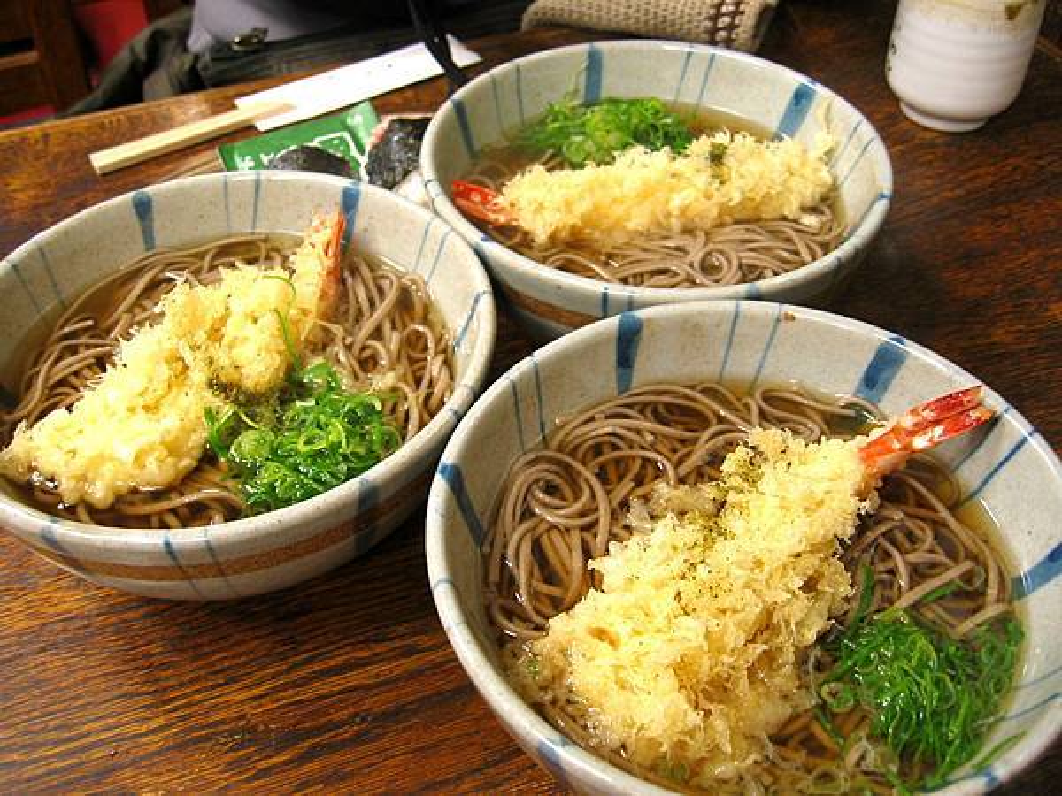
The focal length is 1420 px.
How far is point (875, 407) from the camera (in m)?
0.47
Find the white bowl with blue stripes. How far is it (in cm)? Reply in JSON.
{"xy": [677, 84], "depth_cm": 61.3}
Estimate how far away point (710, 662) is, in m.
0.41
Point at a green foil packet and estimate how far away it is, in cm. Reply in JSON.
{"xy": [308, 133], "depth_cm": 61.3}
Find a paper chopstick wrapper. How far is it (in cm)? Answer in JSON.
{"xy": [354, 84], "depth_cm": 64.5}
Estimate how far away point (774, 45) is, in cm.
68.6
